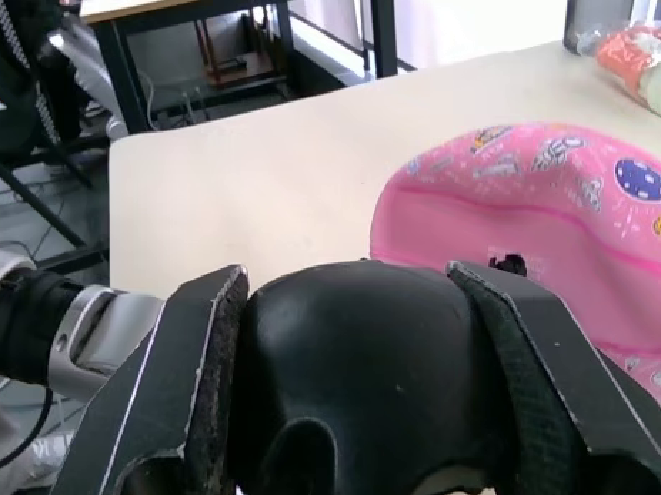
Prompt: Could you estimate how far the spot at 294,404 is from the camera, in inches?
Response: 2.7 inches

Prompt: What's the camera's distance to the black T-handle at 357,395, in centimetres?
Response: 6.7 centimetres

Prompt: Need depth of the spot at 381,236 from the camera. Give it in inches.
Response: 13.4 inches

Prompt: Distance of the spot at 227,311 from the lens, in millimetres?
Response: 80 millimetres

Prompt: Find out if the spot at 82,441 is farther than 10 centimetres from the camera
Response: no

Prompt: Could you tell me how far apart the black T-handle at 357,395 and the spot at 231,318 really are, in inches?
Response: 0.9 inches

